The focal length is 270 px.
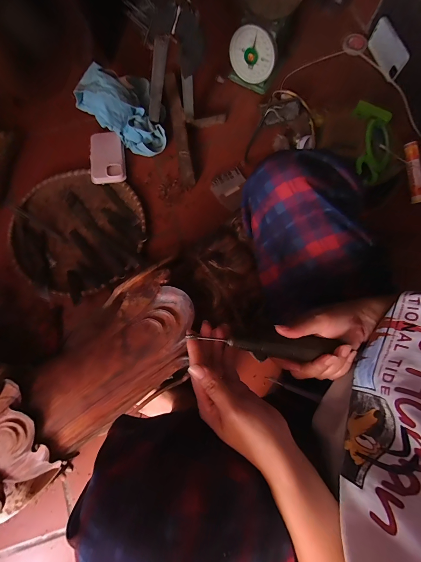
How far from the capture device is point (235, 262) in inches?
18.95

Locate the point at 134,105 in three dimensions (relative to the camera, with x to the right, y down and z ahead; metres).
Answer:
(-0.197, -0.454, 0.697)

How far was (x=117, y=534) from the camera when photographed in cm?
19.0

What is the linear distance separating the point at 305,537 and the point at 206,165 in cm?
75.3

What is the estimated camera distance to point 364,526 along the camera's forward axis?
21.9 centimetres

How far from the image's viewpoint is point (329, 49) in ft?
2.78

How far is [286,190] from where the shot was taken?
36.8cm

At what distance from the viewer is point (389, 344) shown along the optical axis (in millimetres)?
278

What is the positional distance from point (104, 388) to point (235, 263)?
0.30 metres

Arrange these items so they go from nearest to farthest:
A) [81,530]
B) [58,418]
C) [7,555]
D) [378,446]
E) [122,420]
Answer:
1. [81,530]
2. [378,446]
3. [122,420]
4. [58,418]
5. [7,555]

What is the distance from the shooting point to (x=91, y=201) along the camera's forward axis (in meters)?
0.73

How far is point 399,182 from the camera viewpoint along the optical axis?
0.68 metres

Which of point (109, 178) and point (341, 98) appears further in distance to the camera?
point (341, 98)

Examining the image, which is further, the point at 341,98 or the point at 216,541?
the point at 341,98

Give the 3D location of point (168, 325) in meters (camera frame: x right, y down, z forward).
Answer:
(-0.074, 0.077, 0.471)

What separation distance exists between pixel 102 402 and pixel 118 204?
0.50 meters

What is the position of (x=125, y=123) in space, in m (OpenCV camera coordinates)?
(-0.225, -0.417, 0.710)

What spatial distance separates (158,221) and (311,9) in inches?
26.75

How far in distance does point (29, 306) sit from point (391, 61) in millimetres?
1189

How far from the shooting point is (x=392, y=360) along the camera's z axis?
268 mm

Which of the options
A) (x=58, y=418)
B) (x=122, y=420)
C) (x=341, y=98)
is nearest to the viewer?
(x=122, y=420)

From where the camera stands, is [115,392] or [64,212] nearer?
[115,392]

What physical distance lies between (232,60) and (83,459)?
108.5 cm
